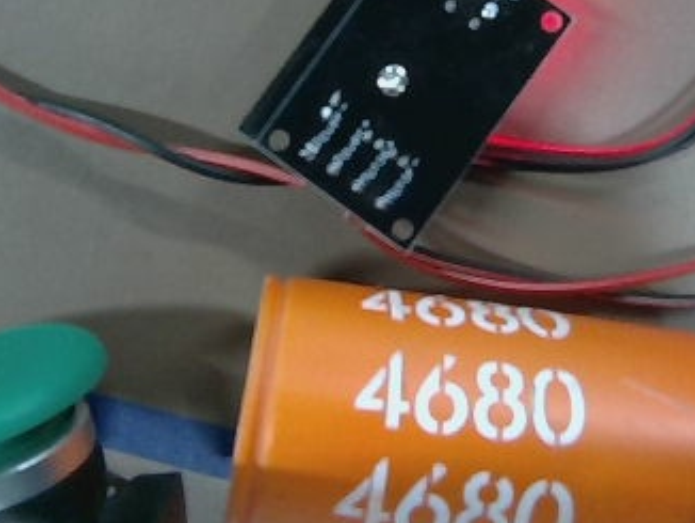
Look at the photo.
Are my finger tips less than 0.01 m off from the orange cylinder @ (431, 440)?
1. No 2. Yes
1
